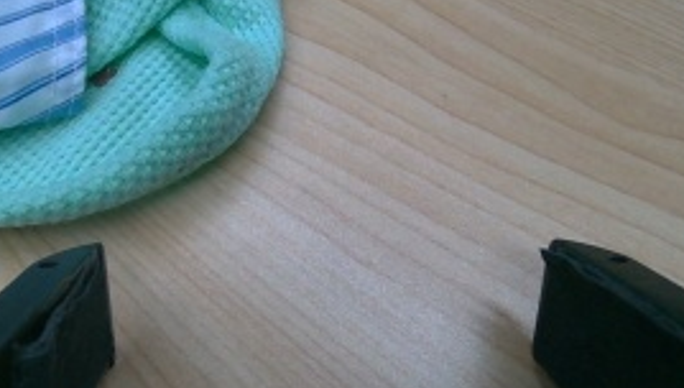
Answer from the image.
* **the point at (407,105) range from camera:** 0.137 metres
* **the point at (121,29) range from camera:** 0.127 metres
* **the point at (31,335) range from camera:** 0.063 metres
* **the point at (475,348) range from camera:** 0.107 metres
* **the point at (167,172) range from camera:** 0.108 metres
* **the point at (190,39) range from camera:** 0.126 metres
